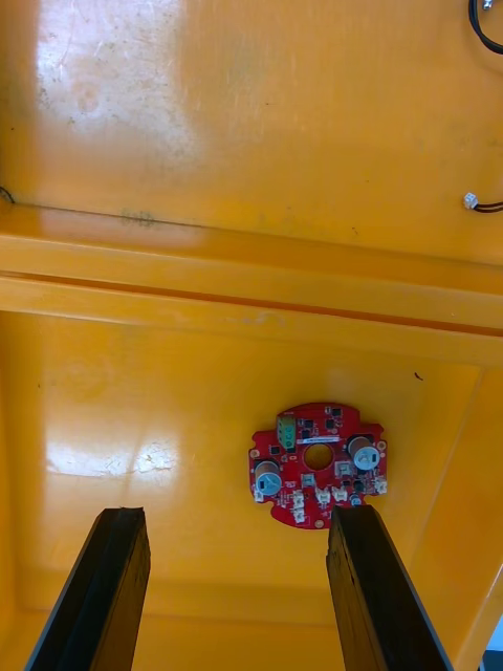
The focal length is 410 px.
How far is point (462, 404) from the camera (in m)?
0.27
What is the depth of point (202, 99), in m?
0.20
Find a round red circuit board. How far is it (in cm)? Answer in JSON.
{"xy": [308, 462], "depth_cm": 27.5}
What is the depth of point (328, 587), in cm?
32.3
